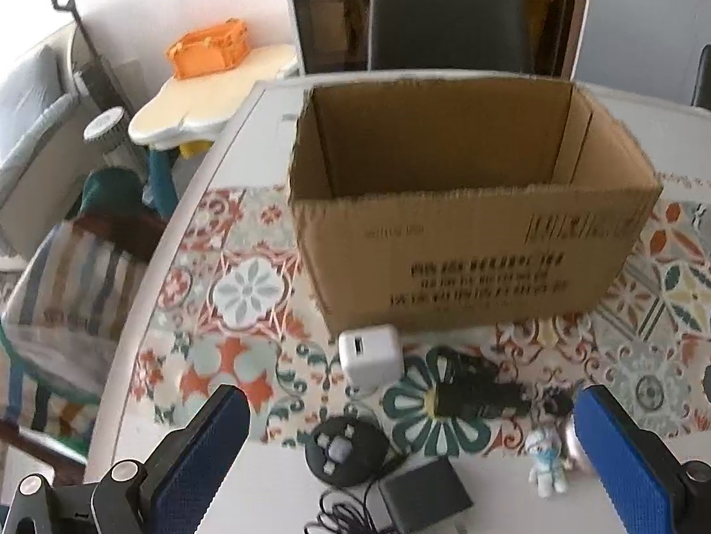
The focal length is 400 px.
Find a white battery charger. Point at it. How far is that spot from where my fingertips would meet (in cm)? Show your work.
Where the fingertips would meet: pixel (411, 379), depth ≈ 13.1 cm
White battery charger: pixel (371, 354), depth ≈ 27.4 cm
Ahead = object depth - fingertip depth = 27.4 - 13.1 = 14.3 cm
Right of the fingertips ≈ -2.8 cm
Down from the fingertips ≈ 2.0 cm
Total distance = sqrt(ahead^2 + right^2 + down^2) = sqrt(14.3^2 + (-2.8)^2 + 2.0^2) = 14.7 cm
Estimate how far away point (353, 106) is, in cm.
30.5
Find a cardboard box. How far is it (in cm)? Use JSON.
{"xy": [446, 202], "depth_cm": 21.0}
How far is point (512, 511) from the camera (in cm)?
24.5
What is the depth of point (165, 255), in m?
0.387
